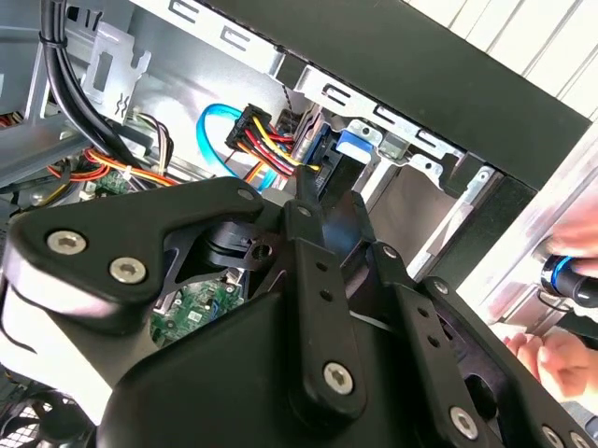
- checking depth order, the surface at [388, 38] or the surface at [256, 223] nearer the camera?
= surface at [256, 223]
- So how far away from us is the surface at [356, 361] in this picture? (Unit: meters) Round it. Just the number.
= 0.07
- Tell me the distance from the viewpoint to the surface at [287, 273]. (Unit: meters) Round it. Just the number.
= 0.09
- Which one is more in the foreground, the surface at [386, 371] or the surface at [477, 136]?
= surface at [386, 371]
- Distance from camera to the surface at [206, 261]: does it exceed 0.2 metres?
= no
